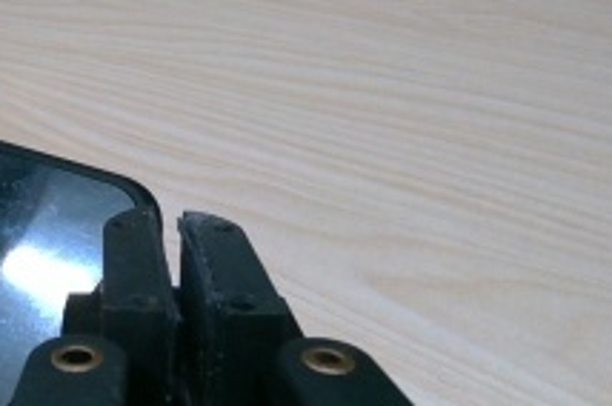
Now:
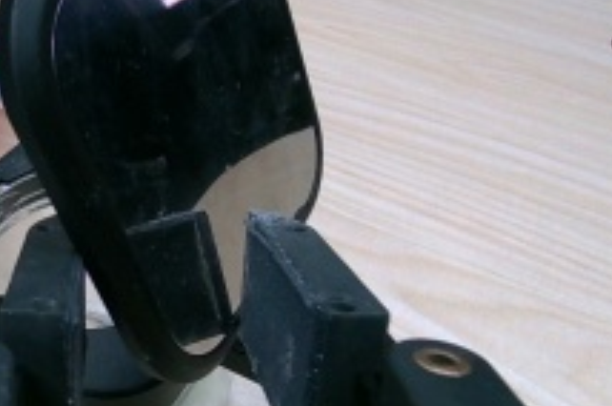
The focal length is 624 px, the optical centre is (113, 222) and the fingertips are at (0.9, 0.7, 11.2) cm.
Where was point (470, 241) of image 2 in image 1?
[445, 211]
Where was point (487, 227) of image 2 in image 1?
[464, 192]
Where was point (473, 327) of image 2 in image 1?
[447, 307]
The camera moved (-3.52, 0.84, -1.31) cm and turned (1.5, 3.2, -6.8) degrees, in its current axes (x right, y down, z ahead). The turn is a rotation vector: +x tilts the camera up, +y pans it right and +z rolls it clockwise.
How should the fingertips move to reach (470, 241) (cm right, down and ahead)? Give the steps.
Same point in image 1: (445, 211)
Lens distortion: small
Corrected for the turn = (445, 211) rotated by (-1.5, -3.2, 6.8) degrees = (400, 264)
Disparity in x = 400 - 470 = -70 px
Pixels from centre = 400 - 113 = 287 px
Depth = (focal length * move right - pixels from centre * move ahead) / disparity = (624 * (-3.52) - 287 * (-1.31)) / (-70) = (-2196.48 - (-375.97)) / (-70) = -1820.51 / (-70) = 26.0 cm
Right of the camera = (x - centre x) * depth / focal length = (470 - 113) * 26.0 / 624 = 14.9 cm
Down from the camera = (y - centre y) * depth / focal length = (241 - 222) * 26.0 / 624 = 0.8 cm
From the fingertips = (right, down, depth) - fingertips = (14.9, 0.8, 26.0) - (0.9, 0.7, 11.2) = (14.0, 0.1, 14.8) cm
Between the fingers? no
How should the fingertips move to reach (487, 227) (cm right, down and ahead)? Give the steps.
Same point in image 1: (464, 192)
Lens distortion: small
Corrected for the turn = (464, 192) rotated by (-1.5, -3.2, 6.8) degrees = (420, 247)
Disparity in x = 420 - 487 = -67 px
Pixels from centre = 420 - 113 = 307 px
Depth = (focal length * move right - pixels from centre * move ahead) / disparity = (624 * (-3.52) - 307 * (-1.31)) / (-67) = (-2196.48 - (-402.17)) / (-67) = -1794.31 / (-67) = 26.8 cm
Right of the camera ~ 16.2 cm
Down from the camera ~ 0.2 cm
From the fingertips = (right, down, depth) - fingertips = (16.2, 0.2, 26.8) - (0.9, 0.7, 11.2) = (15.3, -0.5, 15.6) cm
Between the fingers? no
